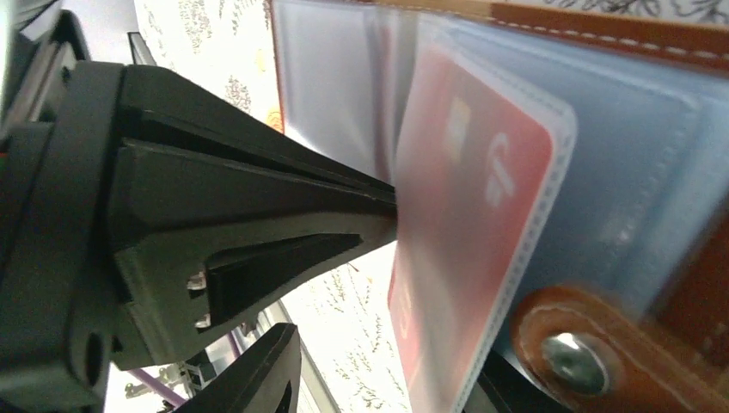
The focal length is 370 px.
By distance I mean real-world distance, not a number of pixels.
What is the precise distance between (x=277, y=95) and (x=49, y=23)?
0.09 m

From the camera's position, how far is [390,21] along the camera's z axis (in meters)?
0.10

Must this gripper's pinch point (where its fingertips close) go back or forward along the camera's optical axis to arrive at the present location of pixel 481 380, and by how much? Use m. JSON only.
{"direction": "back", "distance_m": 0.032}

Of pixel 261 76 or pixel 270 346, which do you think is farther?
pixel 261 76

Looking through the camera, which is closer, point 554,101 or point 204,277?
point 554,101

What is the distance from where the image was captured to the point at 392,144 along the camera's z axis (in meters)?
0.11

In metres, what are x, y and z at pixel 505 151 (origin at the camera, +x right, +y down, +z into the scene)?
(0.025, -0.010, 0.066)

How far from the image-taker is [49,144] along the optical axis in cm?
6.5

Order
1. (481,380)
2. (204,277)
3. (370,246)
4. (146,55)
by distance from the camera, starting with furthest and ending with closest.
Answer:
(146,55) > (370,246) > (204,277) > (481,380)

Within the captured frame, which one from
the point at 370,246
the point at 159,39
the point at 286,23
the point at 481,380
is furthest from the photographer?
the point at 159,39

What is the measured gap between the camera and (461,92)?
0.08 metres

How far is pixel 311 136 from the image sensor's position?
0.15 metres

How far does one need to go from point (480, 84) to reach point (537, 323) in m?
0.05

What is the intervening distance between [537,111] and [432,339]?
5.6cm

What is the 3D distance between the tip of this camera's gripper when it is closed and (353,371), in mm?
115

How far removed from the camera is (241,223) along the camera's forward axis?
0.07m

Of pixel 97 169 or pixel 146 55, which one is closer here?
pixel 97 169

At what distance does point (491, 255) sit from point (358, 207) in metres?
0.04

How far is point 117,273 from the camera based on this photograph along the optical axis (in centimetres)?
6.5

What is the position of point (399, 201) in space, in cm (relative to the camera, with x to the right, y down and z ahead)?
(1.0, -0.2, 10.9)

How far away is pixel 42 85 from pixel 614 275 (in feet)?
0.41

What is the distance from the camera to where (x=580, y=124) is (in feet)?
0.21

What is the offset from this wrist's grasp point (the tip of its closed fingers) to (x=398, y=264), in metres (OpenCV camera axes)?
(0.008, -0.017, 0.021)

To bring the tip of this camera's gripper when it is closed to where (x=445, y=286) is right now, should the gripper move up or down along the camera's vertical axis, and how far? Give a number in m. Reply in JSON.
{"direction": "up", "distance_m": 0.017}

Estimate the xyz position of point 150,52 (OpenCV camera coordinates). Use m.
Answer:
(-0.248, -0.180, 0.419)

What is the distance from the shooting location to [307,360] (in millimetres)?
257

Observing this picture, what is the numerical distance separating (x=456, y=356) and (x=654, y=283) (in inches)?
1.52
